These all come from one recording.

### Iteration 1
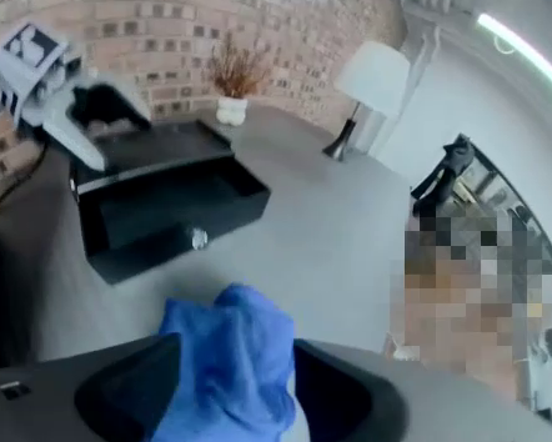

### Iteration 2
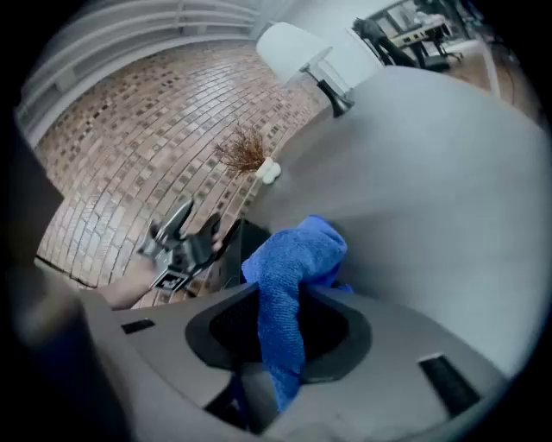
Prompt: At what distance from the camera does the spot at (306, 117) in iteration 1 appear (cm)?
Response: 157.5

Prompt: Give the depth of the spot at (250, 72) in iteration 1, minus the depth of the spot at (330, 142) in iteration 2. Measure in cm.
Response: 19.0

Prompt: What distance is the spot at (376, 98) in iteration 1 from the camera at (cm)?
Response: 45.8

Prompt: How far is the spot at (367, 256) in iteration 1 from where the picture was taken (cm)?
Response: 33.9

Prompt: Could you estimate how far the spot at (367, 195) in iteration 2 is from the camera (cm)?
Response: 14.6

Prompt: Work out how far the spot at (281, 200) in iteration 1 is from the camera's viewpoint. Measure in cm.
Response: 37.3

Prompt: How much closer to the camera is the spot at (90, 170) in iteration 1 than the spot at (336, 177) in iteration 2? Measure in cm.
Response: 7.9

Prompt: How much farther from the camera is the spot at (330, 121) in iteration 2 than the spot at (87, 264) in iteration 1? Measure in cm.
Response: 23.8

